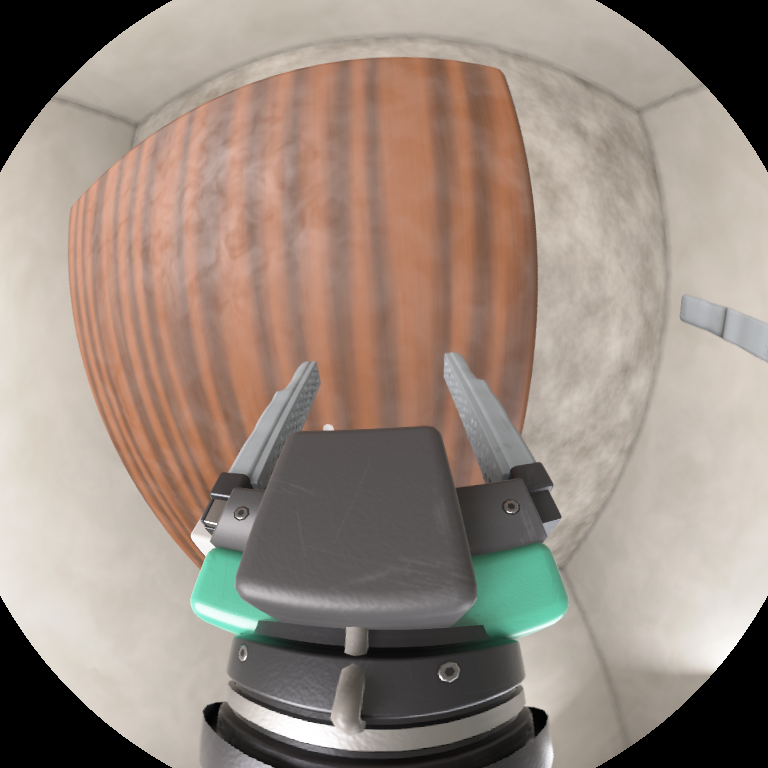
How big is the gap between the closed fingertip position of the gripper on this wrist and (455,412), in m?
0.15

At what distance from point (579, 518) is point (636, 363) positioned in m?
1.31

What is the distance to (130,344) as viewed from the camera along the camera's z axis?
253 mm

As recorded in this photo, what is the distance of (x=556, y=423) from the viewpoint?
1.18 metres

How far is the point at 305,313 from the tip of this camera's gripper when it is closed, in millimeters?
124

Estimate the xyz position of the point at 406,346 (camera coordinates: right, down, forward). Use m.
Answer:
(0.022, -0.037, 0.260)

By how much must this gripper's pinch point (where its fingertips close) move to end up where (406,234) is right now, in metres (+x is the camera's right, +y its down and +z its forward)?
(0.023, -0.129, 0.050)

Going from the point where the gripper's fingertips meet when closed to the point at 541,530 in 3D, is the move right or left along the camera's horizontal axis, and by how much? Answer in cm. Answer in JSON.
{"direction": "right", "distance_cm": 3.8}

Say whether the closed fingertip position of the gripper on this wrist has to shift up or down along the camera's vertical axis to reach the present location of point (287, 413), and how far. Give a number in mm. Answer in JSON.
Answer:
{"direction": "down", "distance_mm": 23}

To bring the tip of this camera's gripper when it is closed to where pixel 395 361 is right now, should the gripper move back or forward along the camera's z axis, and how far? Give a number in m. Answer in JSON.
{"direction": "forward", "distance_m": 0.097}

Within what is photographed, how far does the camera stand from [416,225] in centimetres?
21.5

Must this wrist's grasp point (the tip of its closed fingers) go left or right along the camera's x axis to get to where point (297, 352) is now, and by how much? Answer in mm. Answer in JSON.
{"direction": "left", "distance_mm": 87}

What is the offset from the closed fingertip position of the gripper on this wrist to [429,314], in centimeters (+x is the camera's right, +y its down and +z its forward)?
(4.6, -5.7, 7.9)

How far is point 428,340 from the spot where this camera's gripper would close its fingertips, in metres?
0.11

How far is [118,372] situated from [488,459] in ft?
1.63

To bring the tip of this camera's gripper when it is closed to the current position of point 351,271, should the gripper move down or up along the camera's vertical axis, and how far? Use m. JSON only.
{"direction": "up", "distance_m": 0.096}

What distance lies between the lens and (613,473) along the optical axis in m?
1.36

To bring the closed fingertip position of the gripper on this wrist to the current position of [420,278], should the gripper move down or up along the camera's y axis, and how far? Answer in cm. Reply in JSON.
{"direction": "up", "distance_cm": 9.0}

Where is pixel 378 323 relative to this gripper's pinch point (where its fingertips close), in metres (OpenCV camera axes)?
(-0.003, -0.049, 0.083)

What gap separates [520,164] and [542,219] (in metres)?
0.94
